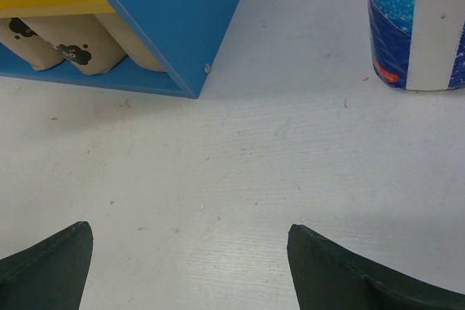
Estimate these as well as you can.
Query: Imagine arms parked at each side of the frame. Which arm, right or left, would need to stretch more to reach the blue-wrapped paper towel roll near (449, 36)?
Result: left
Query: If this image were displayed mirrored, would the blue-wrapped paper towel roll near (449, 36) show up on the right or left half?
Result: left
